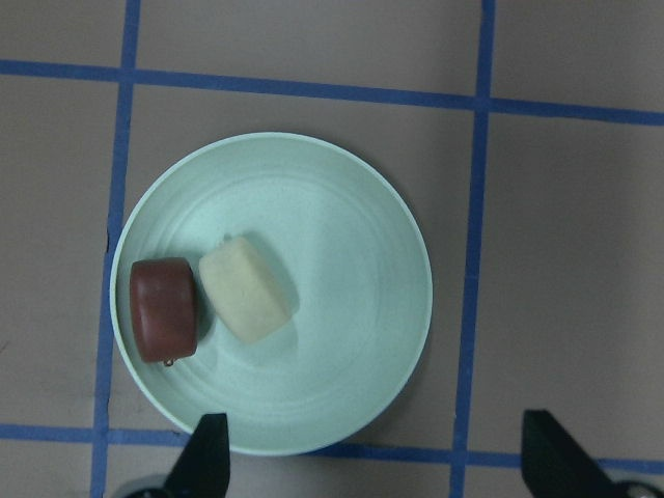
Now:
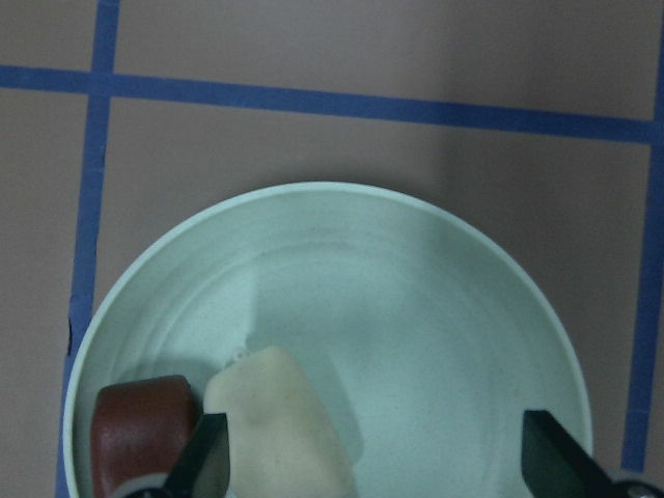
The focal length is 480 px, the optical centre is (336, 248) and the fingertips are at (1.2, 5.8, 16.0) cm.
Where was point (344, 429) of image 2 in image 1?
[286, 290]
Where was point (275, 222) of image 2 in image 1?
[240, 160]
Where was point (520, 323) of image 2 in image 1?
[393, 221]
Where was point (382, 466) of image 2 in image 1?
[312, 315]
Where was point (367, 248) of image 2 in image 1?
[299, 177]
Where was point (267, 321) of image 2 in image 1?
[237, 224]
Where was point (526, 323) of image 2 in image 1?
[396, 220]
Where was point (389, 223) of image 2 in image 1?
[311, 159]
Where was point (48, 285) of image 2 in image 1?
[93, 206]
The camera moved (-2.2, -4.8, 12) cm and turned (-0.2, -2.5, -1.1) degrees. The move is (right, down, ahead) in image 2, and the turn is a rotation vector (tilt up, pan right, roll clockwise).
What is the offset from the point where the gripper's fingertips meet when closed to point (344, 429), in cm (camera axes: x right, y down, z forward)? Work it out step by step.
Same point in image 1: (286, 290)
Lens distortion: small
With the camera's turn undone = (286, 290) rotated by (0.2, 2.5, 1.1) degrees = (306, 287)
Disparity in y = 287 - 429 = -142 px
Pixels from centre = 287 - 248 = 39 px
Depth = (focal length × move down - pixels from centre × move ahead) / disparity = (480 × (-4.8) - 39 × 12) / (-142) = (-2304 - 468) / (-142) = -2772 / (-142) = 19.5 cm
Right of the camera = (x - centre x) × depth / focal length = (344 - 336) × 19.5 / 480 = 0.3 cm
Down from the camera = (y - centre y) × depth / focal length = (429 - 248) × 19.5 / 480 = 7.4 cm
From the fingertips = (right, down, depth) - fingertips = (0.3, 7.4, 19.5) - (1.2, 5.8, 16.0) = (-0.9, 1.6, 3.5) cm
Would the fingertips close on that exact spot? no
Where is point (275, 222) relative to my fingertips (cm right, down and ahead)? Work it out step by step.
Same point in image 1: (240, 160)
Lens distortion: small
With the camera's turn undone = (240, 160) rotated by (0.2, 2.5, 1.1) degrees = (263, 157)
Disparity in y = 157 - 222 = -65 px
Pixels from centre = 157 - 248 = -91 px
Depth = (focal length × move down - pixels from centre × move ahead) / disparity = (480 × (-4.8) - (-91) × 12) / (-65) = (-2304 - (-1092)) / (-65) = -1212 / (-65) = 18.6 cm
Right of the camera = (x - centre x) × depth / focal length = (275 - 336) × 18.6 / 480 = -2.4 cm
Down from the camera = (y - centre y) × depth / focal length = (222 - 248) × 18.6 / 480 = -1.0 cm
From the fingertips = (right, down, depth) - fingertips = (-2.4, -1.0, 18.6) - (1.2, 5.8, 16.0) = (-3.6, -6.8, 2.6) cm
Would the fingertips close on that exact spot? no
